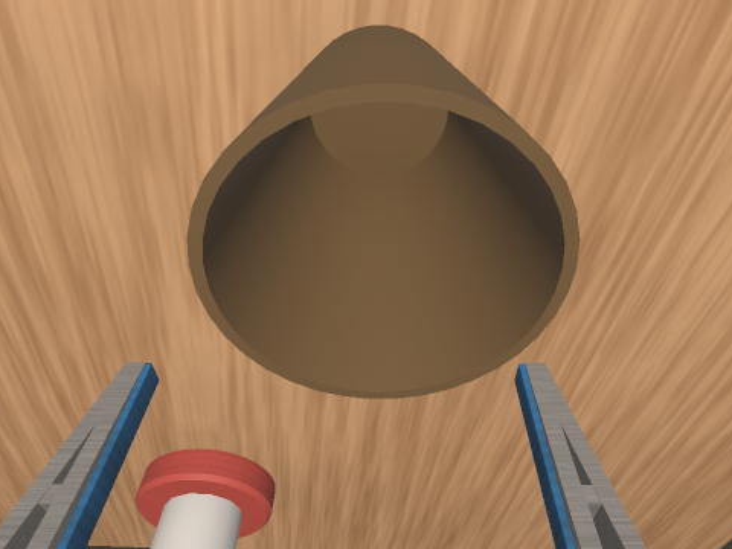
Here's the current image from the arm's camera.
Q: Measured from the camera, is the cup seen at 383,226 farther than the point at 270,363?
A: yes
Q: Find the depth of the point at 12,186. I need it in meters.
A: I'd estimate 0.210 m.
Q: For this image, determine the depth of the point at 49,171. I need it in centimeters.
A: Close to 20.5 cm.
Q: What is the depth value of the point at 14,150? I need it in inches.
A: 7.9 in, roughly.
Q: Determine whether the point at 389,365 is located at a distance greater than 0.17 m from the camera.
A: no
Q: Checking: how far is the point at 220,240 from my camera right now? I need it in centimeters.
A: About 11.1 cm from the camera.
